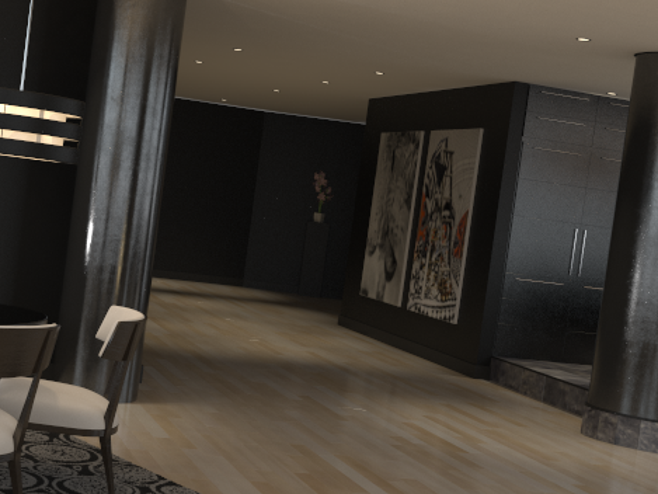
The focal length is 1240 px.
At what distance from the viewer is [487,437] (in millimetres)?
8276

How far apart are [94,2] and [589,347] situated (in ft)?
19.7

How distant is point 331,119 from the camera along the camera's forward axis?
19.1 metres

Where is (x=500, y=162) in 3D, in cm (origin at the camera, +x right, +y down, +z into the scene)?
(156, -78, 1141)

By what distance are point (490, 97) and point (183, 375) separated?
14.3ft

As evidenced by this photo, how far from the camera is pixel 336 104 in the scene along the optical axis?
641 inches

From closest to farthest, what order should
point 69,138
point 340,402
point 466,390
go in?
point 69,138 → point 340,402 → point 466,390

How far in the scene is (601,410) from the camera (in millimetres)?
8769

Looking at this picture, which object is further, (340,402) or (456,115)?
(456,115)

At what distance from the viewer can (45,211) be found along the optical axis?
794 centimetres

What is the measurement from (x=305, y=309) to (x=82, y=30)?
8.92 meters

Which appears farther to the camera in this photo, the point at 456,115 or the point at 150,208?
the point at 456,115

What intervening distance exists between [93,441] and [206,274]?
1252 centimetres

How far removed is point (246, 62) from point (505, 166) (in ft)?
9.79

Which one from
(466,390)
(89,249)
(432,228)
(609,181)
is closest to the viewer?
(89,249)

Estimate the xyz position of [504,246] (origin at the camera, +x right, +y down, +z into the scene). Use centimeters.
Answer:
(160, -1, 1139)

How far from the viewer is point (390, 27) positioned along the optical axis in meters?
9.07

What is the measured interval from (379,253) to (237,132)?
18.9 ft

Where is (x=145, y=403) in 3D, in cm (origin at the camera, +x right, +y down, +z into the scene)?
(-116, 99, 778)

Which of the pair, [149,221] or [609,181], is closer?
[149,221]

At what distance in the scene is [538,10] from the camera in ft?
25.1

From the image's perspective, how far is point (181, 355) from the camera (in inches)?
404

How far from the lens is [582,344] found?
1171 centimetres
